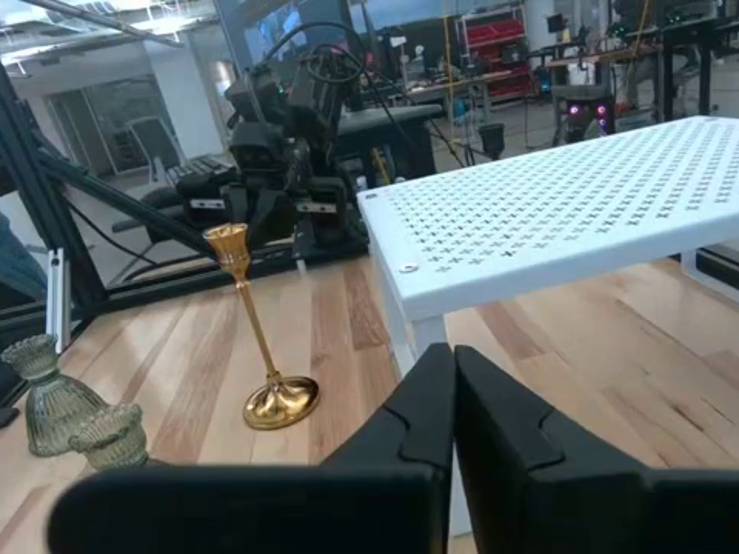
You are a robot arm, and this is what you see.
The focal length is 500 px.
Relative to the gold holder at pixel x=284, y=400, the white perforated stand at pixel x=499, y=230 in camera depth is closer.
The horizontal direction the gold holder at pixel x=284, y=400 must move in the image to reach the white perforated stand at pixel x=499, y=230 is right.
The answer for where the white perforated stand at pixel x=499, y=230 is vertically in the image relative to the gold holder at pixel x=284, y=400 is up.
